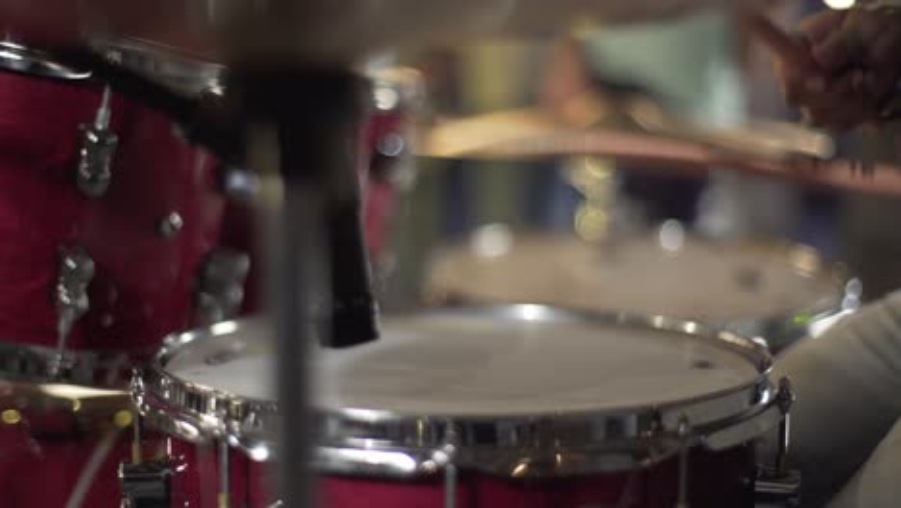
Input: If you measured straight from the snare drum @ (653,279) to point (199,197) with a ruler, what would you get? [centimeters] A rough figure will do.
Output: I'd say 72 cm.
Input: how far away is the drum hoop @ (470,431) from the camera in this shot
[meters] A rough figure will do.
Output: 1.01 m, roughly.
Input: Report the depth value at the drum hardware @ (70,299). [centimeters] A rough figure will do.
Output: Its depth is about 121 cm.
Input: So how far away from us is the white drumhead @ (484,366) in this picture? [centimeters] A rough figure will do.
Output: That's 116 cm.
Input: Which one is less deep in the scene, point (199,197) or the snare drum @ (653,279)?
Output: Point (199,197) is closer to the camera.
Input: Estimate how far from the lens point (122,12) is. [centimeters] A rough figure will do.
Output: It's 77 cm away.
